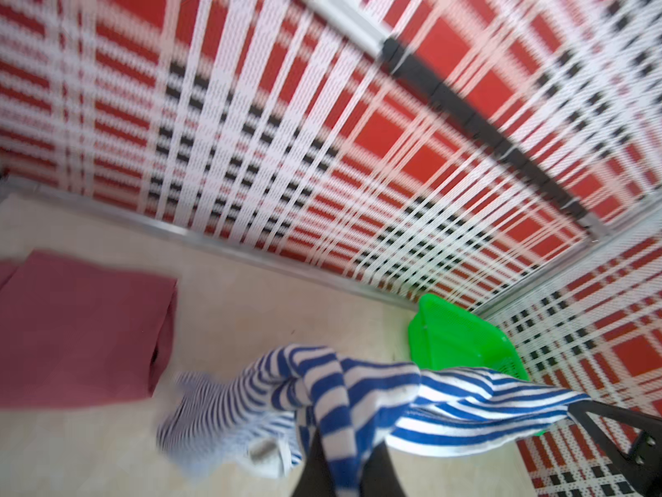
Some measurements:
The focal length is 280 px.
| depth reading for pixel 175,39 | 37 cm |
| pixel 92,402 to pixel 216,39 straight line | 45 cm |
| pixel 288,183 → pixel 388,292 length | 44 cm |
